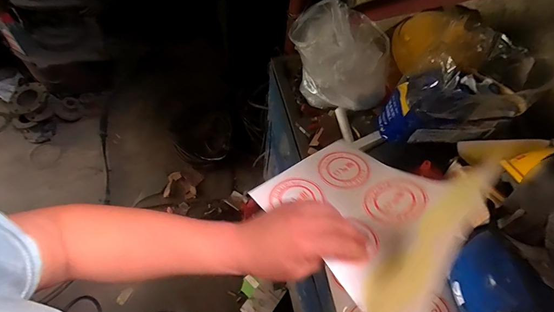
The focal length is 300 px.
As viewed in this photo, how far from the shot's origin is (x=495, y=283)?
0.546m

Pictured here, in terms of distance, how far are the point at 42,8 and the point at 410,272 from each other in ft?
6.556

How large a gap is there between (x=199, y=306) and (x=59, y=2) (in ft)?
5.365

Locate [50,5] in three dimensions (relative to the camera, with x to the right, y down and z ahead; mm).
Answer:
(-1144, -761, 1522)

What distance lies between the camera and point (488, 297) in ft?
1.824

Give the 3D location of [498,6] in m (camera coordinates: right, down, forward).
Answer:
(0.544, -0.368, 0.737)

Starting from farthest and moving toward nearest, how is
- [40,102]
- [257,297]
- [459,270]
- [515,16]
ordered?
[40,102] > [257,297] > [515,16] > [459,270]

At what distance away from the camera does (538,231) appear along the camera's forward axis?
0.470 m

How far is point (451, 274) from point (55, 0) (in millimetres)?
1959

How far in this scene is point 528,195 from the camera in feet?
1.632

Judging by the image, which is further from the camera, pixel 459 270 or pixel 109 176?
pixel 109 176

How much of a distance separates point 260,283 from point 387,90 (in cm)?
112.1

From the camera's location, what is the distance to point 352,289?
348mm

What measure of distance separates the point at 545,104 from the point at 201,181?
1.487 metres

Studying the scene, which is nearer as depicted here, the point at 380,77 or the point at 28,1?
the point at 380,77

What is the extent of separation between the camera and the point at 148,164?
6.114 feet

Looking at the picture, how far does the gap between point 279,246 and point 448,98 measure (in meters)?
0.385

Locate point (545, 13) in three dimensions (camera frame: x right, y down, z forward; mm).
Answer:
(574, -305, 642)

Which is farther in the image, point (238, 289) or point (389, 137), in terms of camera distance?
point (238, 289)

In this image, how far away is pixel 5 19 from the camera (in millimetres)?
1508

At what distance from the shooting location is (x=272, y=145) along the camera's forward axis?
51.64 inches

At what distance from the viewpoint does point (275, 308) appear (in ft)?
4.592

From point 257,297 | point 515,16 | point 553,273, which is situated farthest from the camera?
point 257,297
